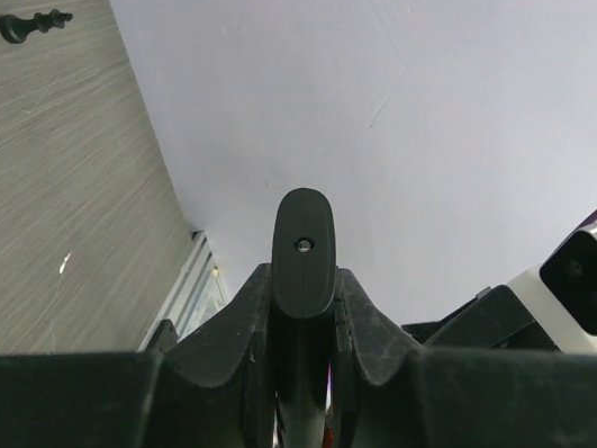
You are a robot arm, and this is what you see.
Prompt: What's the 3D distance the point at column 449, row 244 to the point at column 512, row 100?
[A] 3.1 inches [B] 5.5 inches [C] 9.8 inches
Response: C

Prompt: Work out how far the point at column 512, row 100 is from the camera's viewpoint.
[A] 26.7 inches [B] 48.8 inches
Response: A

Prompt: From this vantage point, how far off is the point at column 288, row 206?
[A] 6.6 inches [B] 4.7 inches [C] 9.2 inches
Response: B

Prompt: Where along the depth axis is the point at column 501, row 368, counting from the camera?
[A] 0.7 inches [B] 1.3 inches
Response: B

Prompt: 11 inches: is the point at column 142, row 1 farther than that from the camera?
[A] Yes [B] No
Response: A

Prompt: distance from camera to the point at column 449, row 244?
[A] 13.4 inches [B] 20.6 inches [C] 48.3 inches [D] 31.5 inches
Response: D

